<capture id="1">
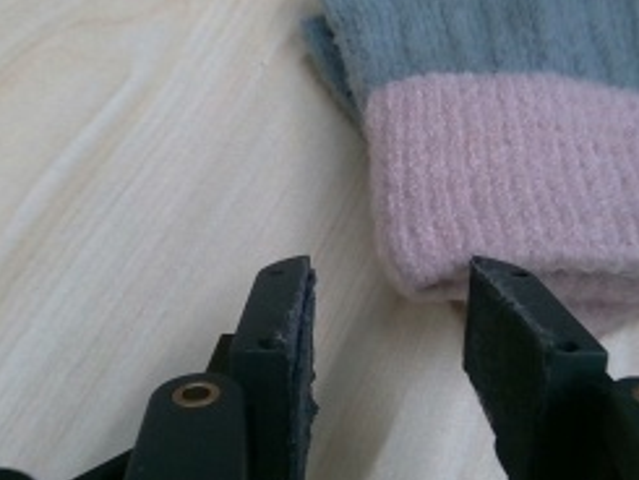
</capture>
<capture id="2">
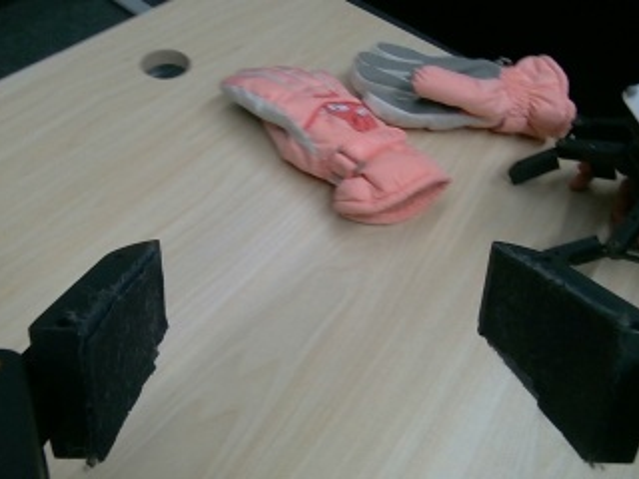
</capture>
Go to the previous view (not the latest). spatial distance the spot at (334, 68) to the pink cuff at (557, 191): 7.5 centimetres
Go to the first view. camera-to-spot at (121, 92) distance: 16.2 centimetres
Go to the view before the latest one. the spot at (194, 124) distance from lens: 16.0 centimetres
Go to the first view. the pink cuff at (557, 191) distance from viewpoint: 12.8 centimetres
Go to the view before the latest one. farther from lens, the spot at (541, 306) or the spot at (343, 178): the spot at (343, 178)
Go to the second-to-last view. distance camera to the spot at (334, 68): 16.8 centimetres
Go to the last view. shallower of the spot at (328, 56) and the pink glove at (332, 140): the pink glove at (332, 140)
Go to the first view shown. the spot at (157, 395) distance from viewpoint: 7.0 centimetres
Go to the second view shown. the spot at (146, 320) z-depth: 8.2 centimetres
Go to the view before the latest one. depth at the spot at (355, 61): 15.3 centimetres
